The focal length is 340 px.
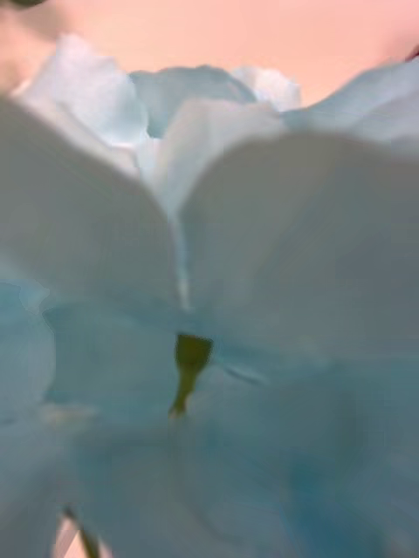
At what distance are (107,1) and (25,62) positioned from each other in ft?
0.245

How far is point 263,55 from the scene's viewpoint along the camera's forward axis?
0.887 ft

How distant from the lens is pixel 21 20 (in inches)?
9.53

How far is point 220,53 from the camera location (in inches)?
10.46

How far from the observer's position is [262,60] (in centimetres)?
27.1

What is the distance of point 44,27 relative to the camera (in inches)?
9.65

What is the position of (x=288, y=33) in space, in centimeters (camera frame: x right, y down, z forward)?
(6.4, -19.6, 26.9)

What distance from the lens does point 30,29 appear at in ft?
0.801

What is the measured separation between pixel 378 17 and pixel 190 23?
0.154 metres

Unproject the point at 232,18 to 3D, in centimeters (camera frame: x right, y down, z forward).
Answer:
(1.9, -20.1, 26.1)

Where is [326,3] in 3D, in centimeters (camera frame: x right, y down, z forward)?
(9.3, -21.8, 26.7)

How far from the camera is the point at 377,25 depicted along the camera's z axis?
27.7cm

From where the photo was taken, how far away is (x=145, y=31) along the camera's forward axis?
0.836 feet

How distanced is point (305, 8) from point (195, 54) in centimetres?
9.5

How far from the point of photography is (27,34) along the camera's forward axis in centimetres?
24.5
